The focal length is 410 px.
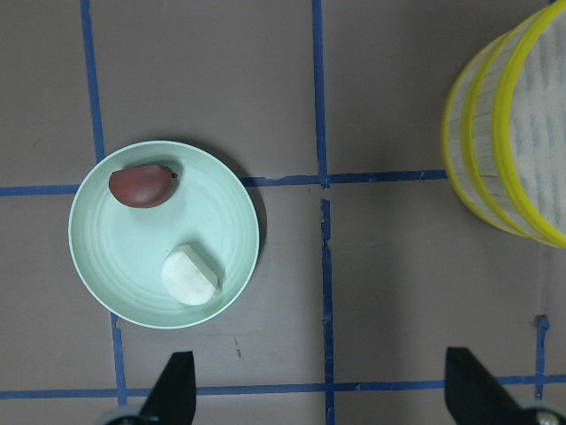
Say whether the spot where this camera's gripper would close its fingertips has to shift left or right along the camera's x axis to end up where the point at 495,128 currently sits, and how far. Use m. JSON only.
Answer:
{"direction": "right", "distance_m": 0.157}

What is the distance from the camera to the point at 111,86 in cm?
43.9

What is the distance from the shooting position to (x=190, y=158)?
432mm

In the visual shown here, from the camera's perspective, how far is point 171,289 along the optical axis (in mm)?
421

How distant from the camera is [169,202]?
1.473 feet

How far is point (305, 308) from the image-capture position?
464 mm

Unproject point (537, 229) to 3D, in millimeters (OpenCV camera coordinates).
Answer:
(206, 13, 334)

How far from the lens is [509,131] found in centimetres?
35.1

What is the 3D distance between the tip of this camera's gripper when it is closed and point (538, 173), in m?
0.296

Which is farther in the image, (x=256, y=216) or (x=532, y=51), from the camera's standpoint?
(x=256, y=216)

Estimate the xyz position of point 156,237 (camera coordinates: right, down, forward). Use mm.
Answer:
(-142, 26, 454)

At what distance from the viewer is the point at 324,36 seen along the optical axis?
43.0 centimetres

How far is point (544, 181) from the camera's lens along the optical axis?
35.2 cm

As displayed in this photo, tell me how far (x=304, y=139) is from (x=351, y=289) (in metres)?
0.174

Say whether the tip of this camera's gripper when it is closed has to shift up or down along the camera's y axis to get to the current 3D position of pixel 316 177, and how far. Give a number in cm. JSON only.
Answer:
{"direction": "up", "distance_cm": 9.7}

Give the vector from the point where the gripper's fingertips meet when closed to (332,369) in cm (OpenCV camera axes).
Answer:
(4.1, 12.1, 31.2)

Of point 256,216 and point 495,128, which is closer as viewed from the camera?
point 495,128

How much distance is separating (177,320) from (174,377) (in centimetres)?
33.7

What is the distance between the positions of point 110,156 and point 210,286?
0.552 ft

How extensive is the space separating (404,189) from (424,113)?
0.270 feet

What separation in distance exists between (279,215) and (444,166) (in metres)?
0.187

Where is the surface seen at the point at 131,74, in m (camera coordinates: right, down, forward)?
(-0.164, -0.149, 0.437)

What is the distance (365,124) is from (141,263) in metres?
0.290

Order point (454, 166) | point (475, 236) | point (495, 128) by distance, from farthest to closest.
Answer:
1. point (475, 236)
2. point (454, 166)
3. point (495, 128)

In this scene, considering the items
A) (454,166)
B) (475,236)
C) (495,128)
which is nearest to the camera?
(495,128)

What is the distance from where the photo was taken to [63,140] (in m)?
0.446
